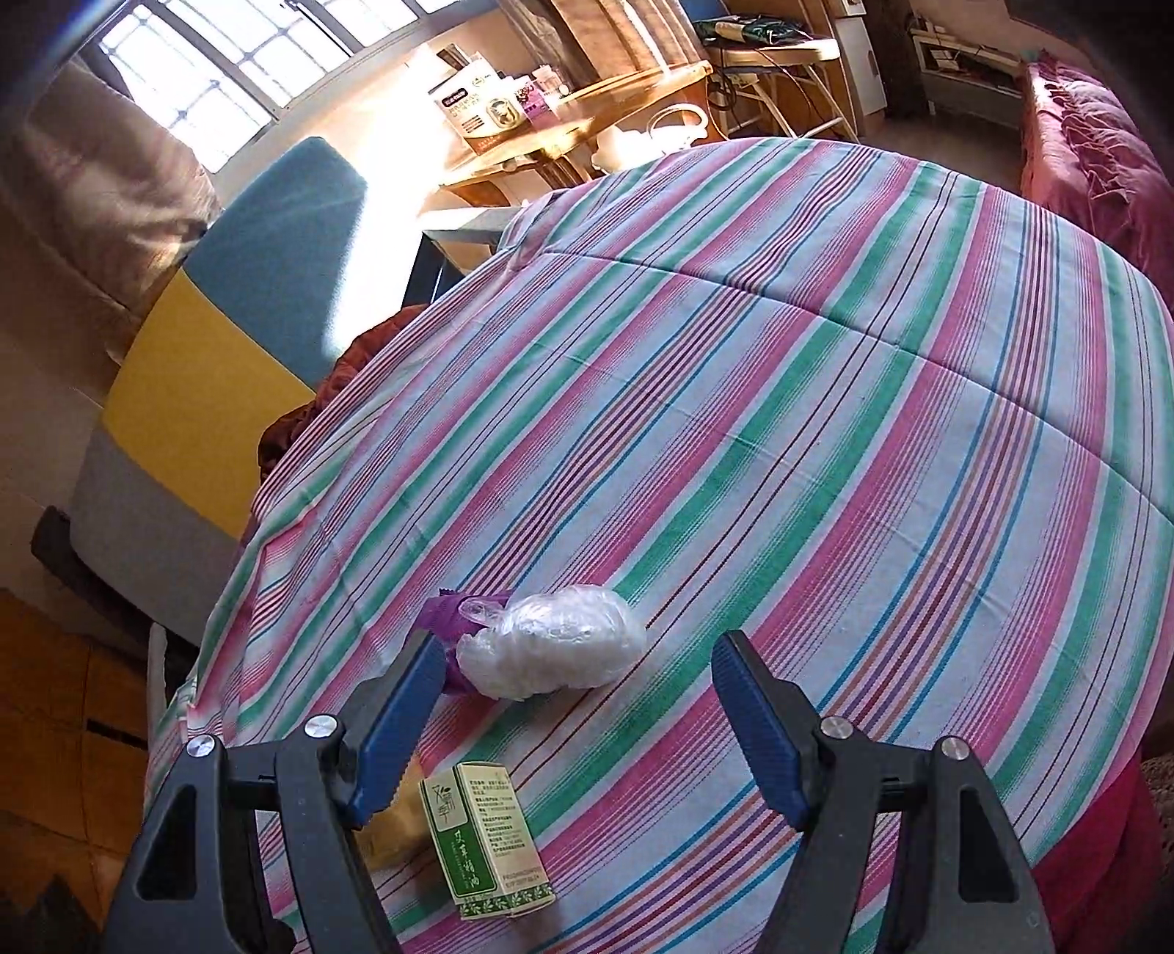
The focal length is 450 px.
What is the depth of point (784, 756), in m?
0.067
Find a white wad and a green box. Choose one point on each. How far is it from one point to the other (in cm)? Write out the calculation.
White wad: at (551, 649), depth ≈ 16.1 cm
Green box: at (483, 837), depth ≈ 14.3 cm
Offset across the image ≈ 8.4 cm
Depth offset = 16.1 − 14.3 = 1.8 cm
Straight-line distance = √(offset across the image² + depth offset²) = √(8.4² + 1.8²) = 8.6 cm
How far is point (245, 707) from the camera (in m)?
0.294
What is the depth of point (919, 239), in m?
0.193
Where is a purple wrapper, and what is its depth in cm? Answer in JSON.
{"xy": [456, 616], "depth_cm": 19.7}
